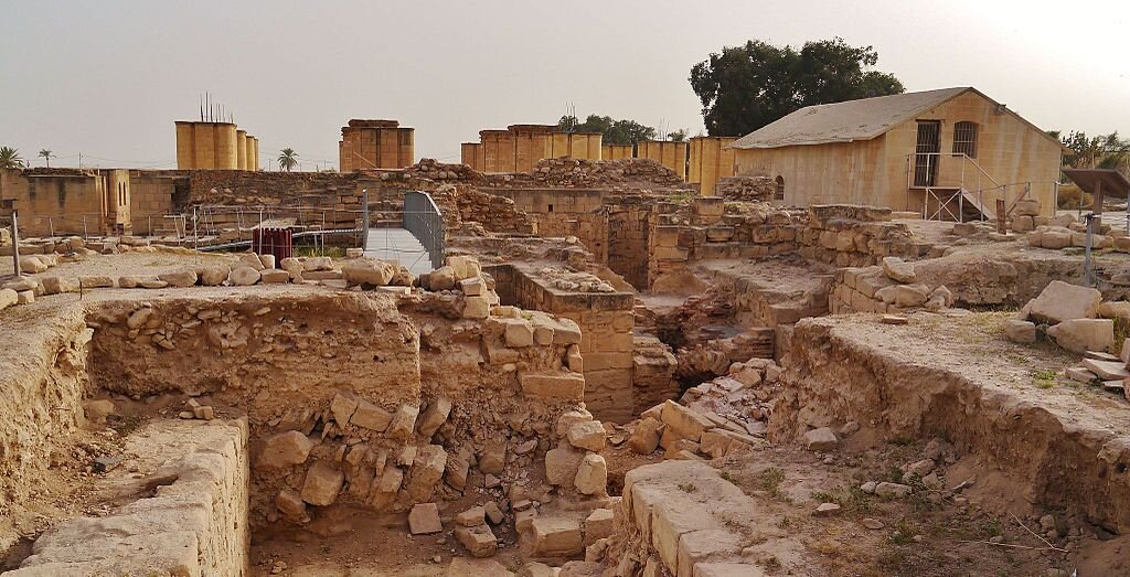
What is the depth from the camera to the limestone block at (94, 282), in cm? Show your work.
Edges: (79, 282), (114, 281)
True size across the line of sight ≈ 30.1 cm
Size in pixels = √((114 - 79)² + (282 - 281)²) = 35 px
Focal length ≈ 820 px
Depth = focal length · true size / size in pixels = 820 · 30.1 / 35 = 705.2 cm
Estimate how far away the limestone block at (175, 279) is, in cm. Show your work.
Edges: (159, 279), (197, 275)
True size across the line of sight ≈ 34.1 cm
Size in pixels = √((197 - 159)² + (279 - 275)²) = 38 px
Depth = focal length · true size / size in pixels = 820 · 34.1 / 38 = 735.8 cm
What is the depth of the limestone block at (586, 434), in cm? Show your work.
Edges: (566, 436), (606, 436)
True size across the line of sight ≈ 35.9 cm
Size in pixels = 606 - 566 = 40 px
Depth = focal length · true size / size in pixels = 820 · 35.9 / 40 = 736.0 cm
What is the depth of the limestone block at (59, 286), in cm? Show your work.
Edges: (42, 286), (78, 282)
True size across the line of sight ≈ 31.2 cm
Size in pixels = √((78 - 42)² + (286 - 282)²) = 36 px
Depth = focal length · true size / size in pixels = 820 · 31.2 / 36 = 710.7 cm
